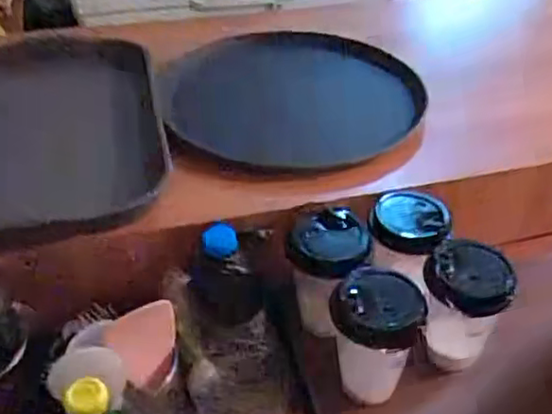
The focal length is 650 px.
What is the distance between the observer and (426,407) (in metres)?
0.653

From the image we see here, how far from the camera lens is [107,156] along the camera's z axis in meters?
1.057

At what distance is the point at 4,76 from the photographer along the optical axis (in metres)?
0.930

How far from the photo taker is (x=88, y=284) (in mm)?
658

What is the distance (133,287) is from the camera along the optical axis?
66.7 centimetres

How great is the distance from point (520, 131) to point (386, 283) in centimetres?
42.2

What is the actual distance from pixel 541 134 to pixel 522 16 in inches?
22.06

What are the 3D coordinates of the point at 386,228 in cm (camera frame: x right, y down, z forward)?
(11.2, 2.2, 65.4)

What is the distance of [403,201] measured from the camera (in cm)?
68.0

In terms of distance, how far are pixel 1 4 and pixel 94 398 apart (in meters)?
1.566

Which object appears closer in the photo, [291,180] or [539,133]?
[291,180]

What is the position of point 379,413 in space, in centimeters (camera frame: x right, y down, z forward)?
(10.5, 20.9, 65.0)

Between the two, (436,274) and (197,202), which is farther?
(197,202)

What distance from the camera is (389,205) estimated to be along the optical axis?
2.217 ft

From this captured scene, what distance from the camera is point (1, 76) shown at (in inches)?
36.65

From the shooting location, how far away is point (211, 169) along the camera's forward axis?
71.3cm

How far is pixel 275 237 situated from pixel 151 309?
0.444ft

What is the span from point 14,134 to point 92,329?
1.731 feet

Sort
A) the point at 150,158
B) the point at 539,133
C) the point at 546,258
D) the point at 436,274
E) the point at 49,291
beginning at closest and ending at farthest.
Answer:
the point at 436,274 < the point at 49,291 < the point at 546,258 < the point at 539,133 < the point at 150,158

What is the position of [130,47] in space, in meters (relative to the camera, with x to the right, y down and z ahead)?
(-0.192, -0.212, 0.884)

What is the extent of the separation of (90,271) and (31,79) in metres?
0.407

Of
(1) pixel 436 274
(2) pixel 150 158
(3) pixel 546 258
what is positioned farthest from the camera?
(2) pixel 150 158
